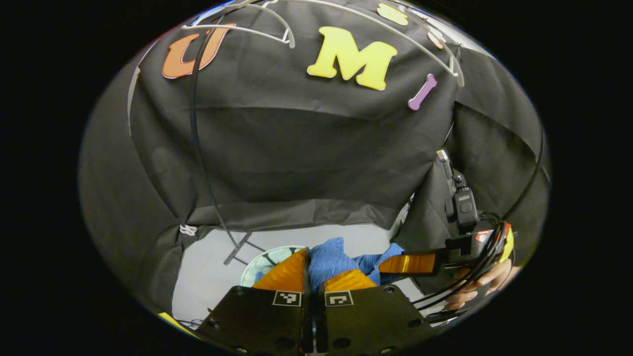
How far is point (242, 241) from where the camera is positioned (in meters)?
0.91

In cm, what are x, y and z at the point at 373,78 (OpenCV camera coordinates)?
(21.7, -43.9, 45.2)

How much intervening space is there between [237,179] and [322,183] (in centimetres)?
41.1

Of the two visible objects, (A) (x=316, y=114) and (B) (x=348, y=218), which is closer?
(A) (x=316, y=114)

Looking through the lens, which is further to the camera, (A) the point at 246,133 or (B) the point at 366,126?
(B) the point at 366,126

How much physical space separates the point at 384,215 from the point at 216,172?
3.517 feet

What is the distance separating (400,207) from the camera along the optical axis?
96.3 centimetres

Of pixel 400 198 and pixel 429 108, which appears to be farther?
pixel 400 198

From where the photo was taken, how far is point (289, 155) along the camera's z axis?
0.62 metres

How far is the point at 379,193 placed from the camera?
886 millimetres

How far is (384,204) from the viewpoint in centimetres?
95.4

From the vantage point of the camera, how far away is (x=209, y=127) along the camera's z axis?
442 mm

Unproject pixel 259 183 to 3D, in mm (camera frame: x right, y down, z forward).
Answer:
(-256, 12, 693)

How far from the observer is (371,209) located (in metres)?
1.01

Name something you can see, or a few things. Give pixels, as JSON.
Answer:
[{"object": "blue sweater", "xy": [330, 257]}]

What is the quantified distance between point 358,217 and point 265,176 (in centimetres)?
73.4

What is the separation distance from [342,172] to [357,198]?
25.4 centimetres

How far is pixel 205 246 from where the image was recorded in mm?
797
